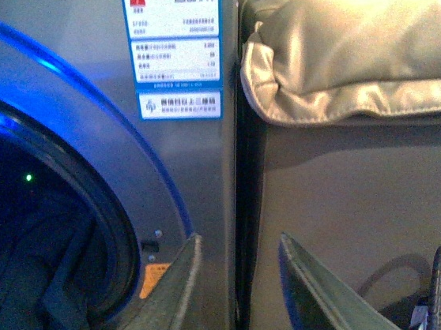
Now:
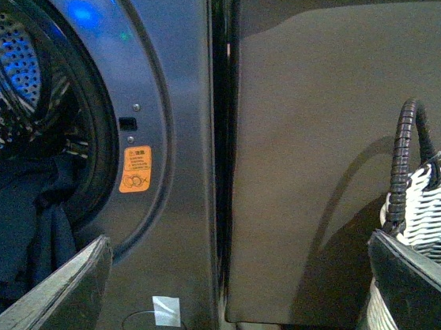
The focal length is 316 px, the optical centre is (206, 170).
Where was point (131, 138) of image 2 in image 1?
[153, 257]
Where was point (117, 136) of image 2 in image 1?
[138, 255]
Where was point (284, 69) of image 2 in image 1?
[307, 197]
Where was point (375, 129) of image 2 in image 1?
[399, 246]
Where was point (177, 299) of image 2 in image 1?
out of view
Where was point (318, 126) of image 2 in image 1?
[341, 243]
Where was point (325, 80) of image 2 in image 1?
[349, 206]
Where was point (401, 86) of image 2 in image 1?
[426, 212]
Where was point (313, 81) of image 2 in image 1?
[337, 207]
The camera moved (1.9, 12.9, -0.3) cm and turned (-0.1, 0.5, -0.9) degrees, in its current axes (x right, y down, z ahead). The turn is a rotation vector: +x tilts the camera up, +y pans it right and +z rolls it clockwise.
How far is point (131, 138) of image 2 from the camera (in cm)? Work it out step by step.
In image 1: (153, 257)
Lens distortion: small
With the camera's turn undone = (153, 257) rotated by (0.1, -0.5, 0.9) degrees = (149, 256)
Parallax in y = 256 − 138 = 118 px
Pixels from centre = 256 − 170 = 86 px
Depth = (focal length × move down − pixels from centre × move ahead) / parallax = (316 × 12.9 − 86 × (-0.3)) / 118 = (4076.4 − (-25.8)) / 118 = 4102.2 / 118 = 34.8 cm
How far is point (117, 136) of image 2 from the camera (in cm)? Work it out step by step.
In image 1: (138, 255)
Lens distortion: small
With the camera's turn undone = (138, 255) rotated by (0.1, -0.5, 0.9) degrees = (134, 253)
Parallax in y = 253 − 136 = 117 px
Pixels from centre = 253 − 170 = 83 px
Depth = (focal length × move down − pixels from centre × move ahead) / parallax = (316 × 12.9 − 83 × (-0.3)) / 117 = (4076.4 − (-24.9)) / 117 = 4101.3 / 117 = 35.1 cm
